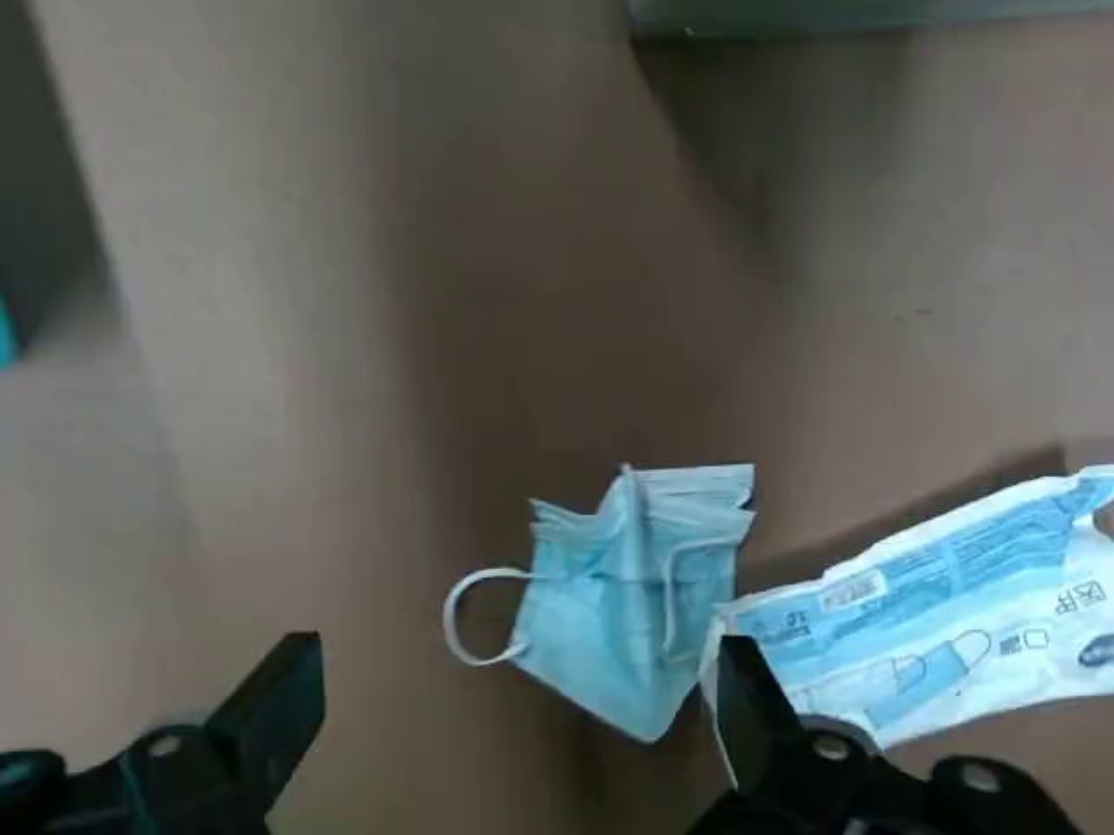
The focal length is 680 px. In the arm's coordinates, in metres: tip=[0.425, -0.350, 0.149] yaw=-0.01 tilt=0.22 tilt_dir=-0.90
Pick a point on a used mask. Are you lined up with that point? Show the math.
Used mask: pixel (629, 564)
Spot straight below the gripper: (499, 443)
Error right in the picture ≈ 0.052 m
Error up in the picture ≈ -0.046 m
Picture right, in the arm's axes = (cos(yaw), sin(yaw)) = (cos(-0.01), sin(-0.01)) = (1.000, -0.010)
Picture up, in the arm's axes = (-sin(yaw), cos(yaw)) = (0.010, 1.000)
Move = error right × picture right + error up × picture up = 0.052 × (1.000, -0.010) + (-0.046) × (0.010, 1.000) = (0.052, -0.047) m
New position = tip + move = (0.425, -0.350) + (0.052, -0.047) = (0.477, -0.397) m
Length of the move = √(0.052² + (-0.047)²) = 0.070 m
Lined up (within 0.02 m)? 0.070 ≥ 0.02, so no
